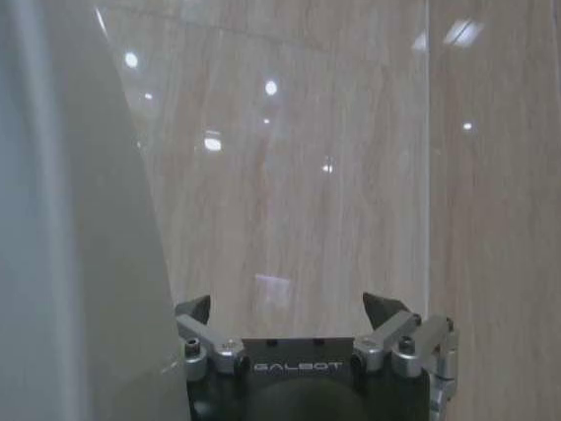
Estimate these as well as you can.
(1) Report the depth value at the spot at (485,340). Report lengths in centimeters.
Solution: 41.2
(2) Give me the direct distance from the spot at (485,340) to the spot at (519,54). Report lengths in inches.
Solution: 11.0
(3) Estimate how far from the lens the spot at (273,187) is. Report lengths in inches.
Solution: 22.6
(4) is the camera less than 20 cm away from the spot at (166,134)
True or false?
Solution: False.
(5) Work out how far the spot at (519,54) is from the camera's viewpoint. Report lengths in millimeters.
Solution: 408
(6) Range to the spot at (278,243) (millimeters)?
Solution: 551
